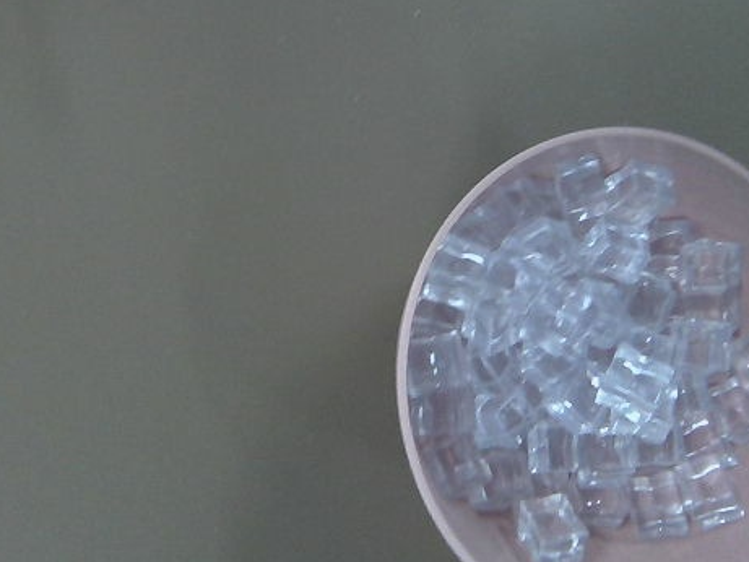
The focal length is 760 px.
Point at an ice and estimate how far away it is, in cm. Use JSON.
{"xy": [553, 536], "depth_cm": 34.1}
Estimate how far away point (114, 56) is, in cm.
40.2
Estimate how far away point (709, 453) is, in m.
0.350
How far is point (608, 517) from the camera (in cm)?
34.9
